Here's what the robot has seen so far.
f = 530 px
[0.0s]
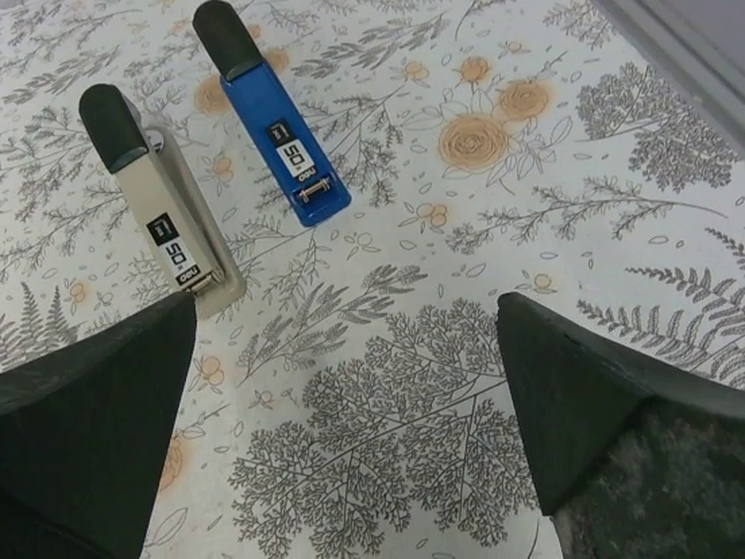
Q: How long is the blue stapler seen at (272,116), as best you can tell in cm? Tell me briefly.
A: 15.3cm, roughly.
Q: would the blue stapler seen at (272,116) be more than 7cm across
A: nope
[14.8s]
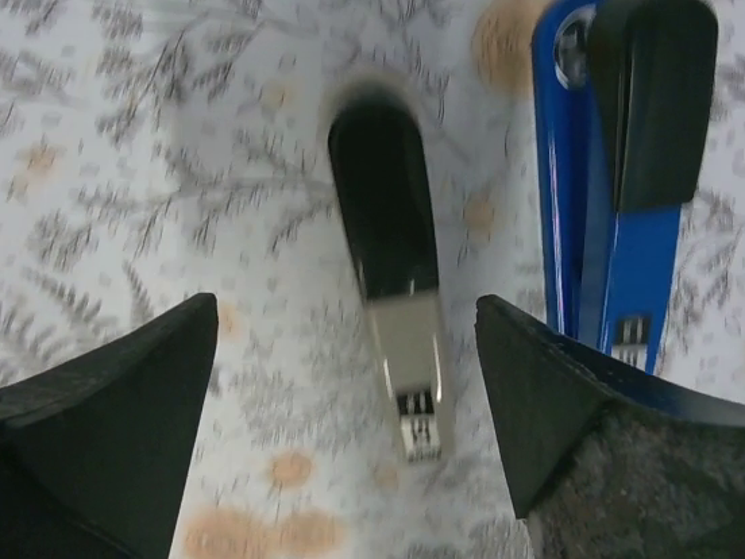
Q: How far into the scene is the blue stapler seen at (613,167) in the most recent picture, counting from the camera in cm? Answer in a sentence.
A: I'd say 16.0cm.
